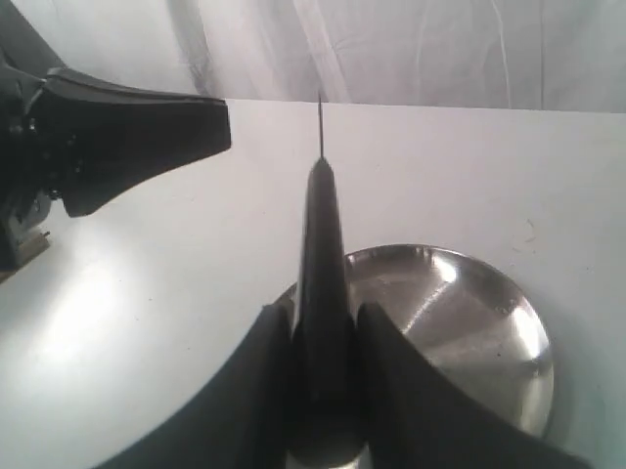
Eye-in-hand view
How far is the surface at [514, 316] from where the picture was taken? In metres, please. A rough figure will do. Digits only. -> 0.41
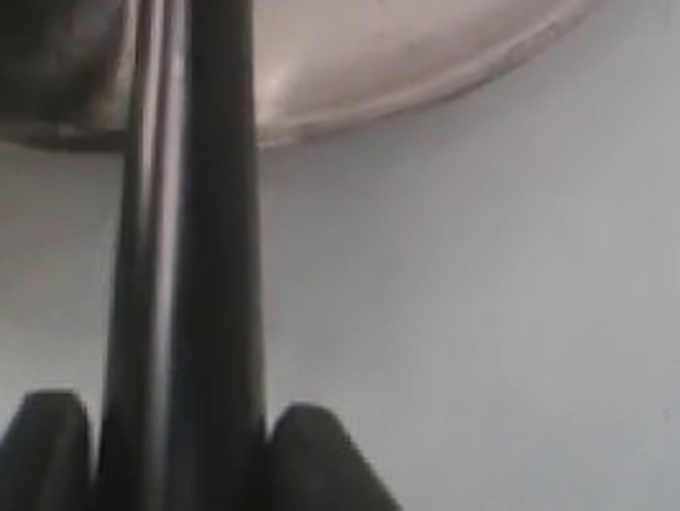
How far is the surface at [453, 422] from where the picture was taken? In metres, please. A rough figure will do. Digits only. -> 0.19
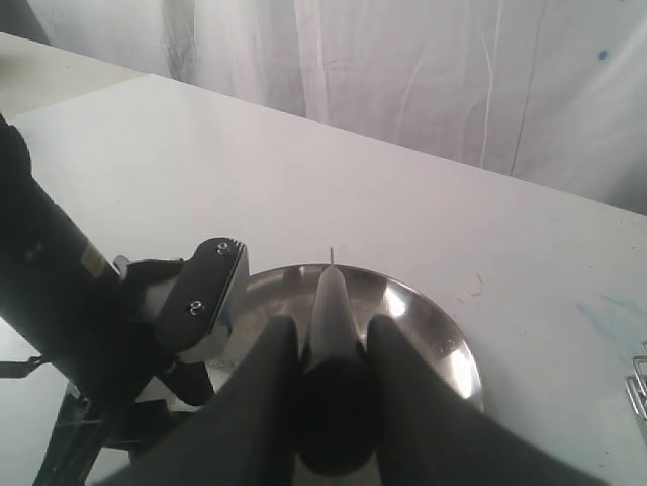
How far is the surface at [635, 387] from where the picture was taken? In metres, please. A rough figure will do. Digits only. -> 0.39
